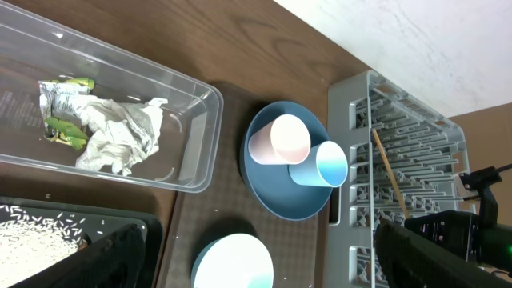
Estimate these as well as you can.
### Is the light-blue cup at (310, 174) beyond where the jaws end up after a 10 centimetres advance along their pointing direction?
Yep.

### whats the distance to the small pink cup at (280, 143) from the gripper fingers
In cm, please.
About 29.3 centimetres.

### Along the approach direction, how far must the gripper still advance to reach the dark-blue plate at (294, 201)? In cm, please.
About 30.6 centimetres.

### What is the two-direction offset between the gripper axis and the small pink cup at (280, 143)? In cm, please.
Right 3.4 centimetres, down 9.6 centimetres.

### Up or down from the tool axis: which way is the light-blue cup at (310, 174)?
Down.

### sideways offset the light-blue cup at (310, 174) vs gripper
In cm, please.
Right 8.6 centimetres.

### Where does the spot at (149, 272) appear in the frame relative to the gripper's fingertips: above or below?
Below.

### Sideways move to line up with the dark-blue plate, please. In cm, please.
Right 6.5 centimetres.

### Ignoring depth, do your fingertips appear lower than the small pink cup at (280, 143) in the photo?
Yep.

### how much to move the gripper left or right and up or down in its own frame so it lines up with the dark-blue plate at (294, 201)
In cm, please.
Right 6.5 centimetres, down 22.6 centimetres.

